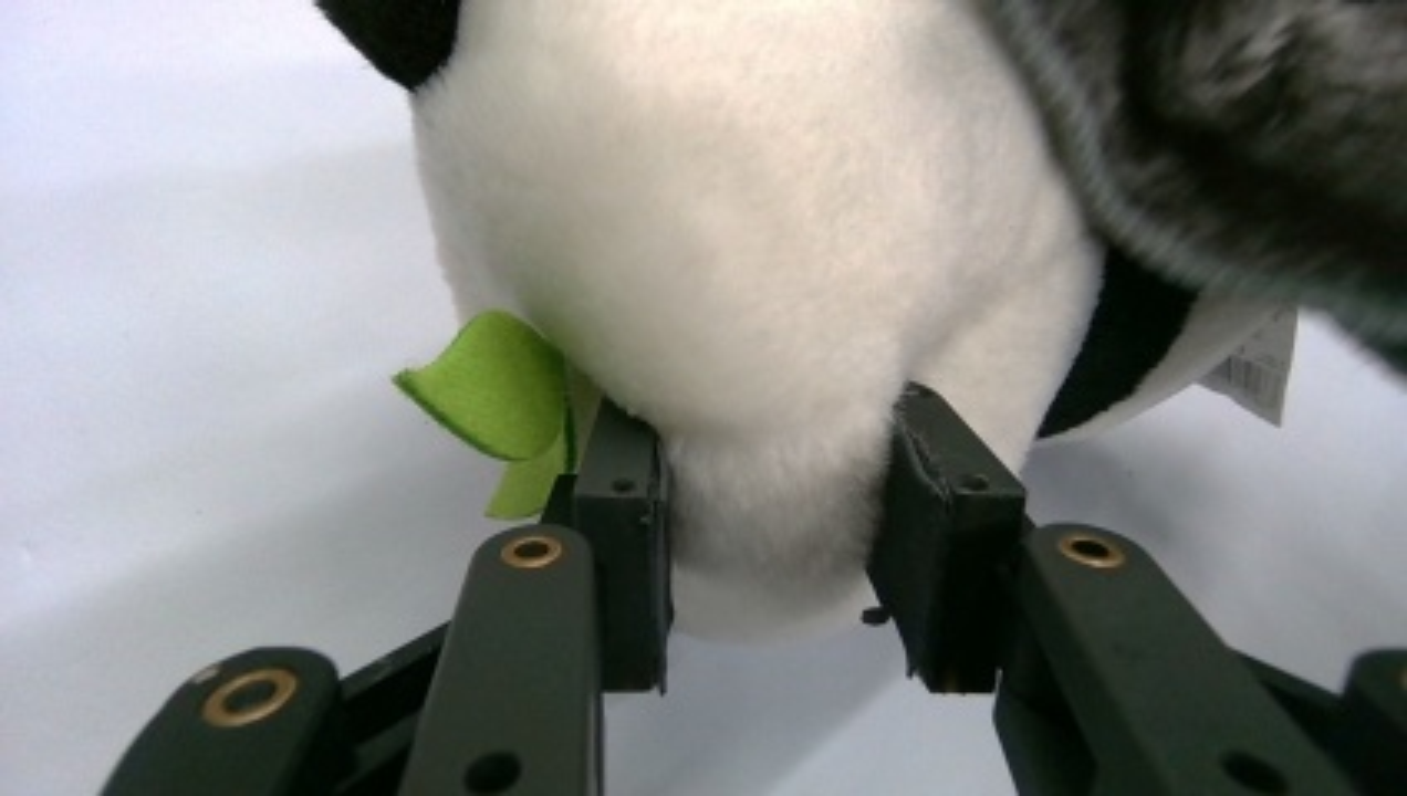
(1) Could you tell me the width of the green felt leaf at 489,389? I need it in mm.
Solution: 19 mm
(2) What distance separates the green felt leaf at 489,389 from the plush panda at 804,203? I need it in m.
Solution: 0.042 m
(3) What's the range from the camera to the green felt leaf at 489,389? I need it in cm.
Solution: 8.6 cm
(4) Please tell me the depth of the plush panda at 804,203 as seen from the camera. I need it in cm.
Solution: 8.0 cm
